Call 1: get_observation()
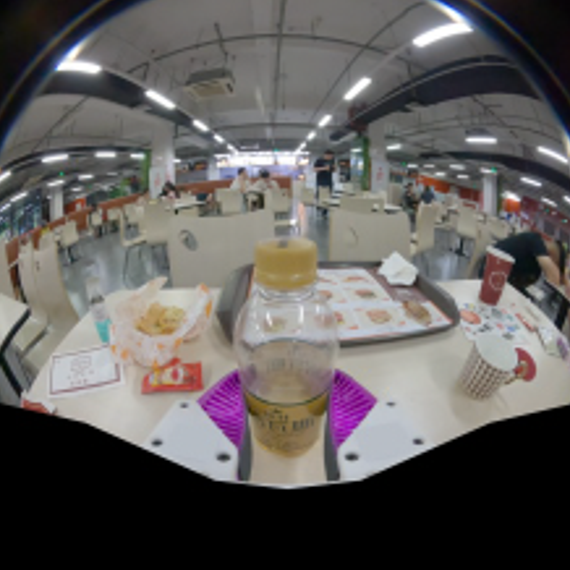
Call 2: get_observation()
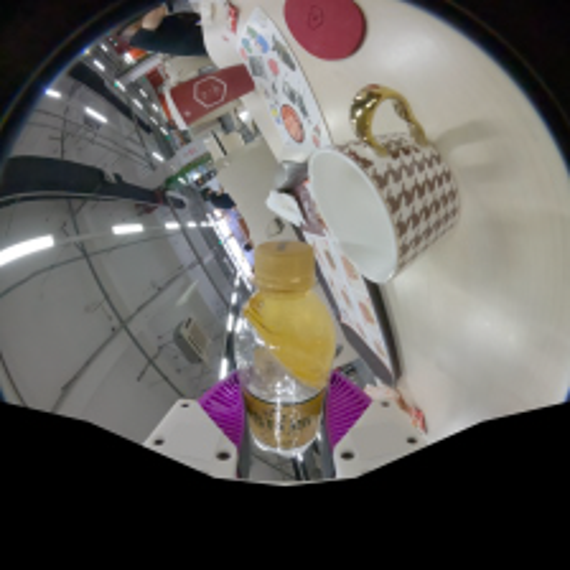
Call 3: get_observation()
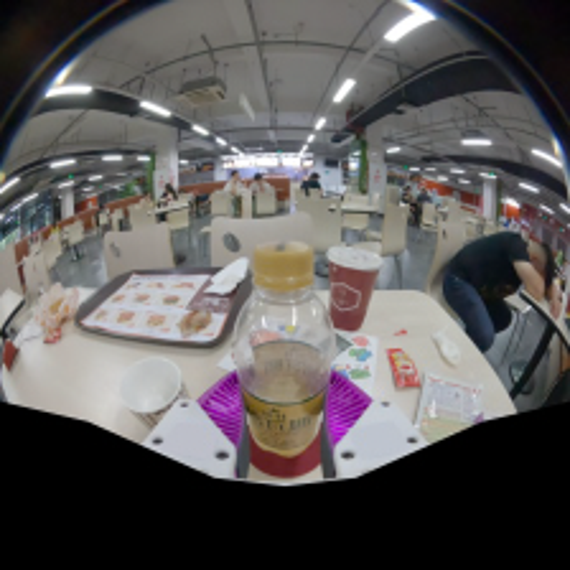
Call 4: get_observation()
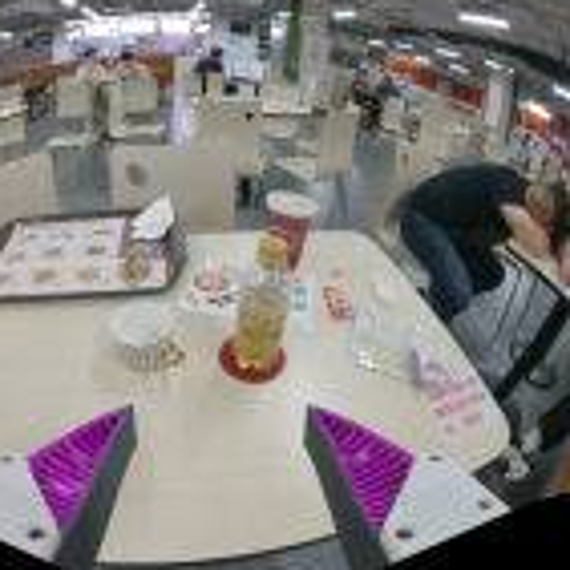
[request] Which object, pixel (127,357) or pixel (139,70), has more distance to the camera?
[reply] pixel (139,70)
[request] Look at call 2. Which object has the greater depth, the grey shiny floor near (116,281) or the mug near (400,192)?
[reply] the grey shiny floor
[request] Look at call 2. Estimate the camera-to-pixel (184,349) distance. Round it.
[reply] 13 feet
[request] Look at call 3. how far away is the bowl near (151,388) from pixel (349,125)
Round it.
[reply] 23 feet
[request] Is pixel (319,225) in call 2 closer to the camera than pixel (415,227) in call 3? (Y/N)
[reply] Y
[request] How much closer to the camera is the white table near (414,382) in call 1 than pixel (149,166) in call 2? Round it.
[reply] 16 feet
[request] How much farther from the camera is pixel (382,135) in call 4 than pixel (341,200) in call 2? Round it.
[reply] 13 feet
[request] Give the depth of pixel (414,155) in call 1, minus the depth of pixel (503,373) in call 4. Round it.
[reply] 14 feet
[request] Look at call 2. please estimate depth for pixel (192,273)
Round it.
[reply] 22 feet
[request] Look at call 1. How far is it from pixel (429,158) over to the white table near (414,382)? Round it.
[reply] 28 feet
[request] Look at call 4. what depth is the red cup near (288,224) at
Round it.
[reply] 2 feet
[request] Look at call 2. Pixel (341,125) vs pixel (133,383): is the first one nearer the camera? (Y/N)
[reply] Y
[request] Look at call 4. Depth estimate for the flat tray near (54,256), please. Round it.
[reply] 2 feet
